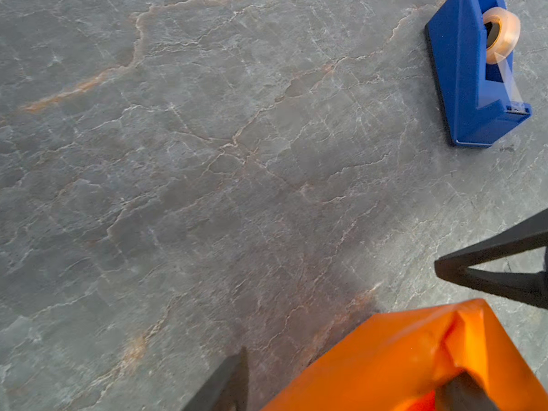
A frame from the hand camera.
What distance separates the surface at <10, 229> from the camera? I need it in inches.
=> 8.9 inches
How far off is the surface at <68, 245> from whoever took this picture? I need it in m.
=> 0.229 meters
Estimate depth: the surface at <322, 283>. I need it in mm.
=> 253 millimeters
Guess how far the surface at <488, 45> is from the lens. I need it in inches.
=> 11.0 inches
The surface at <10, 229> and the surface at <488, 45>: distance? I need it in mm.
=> 416 millimeters
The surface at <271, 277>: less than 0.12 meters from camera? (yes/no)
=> No
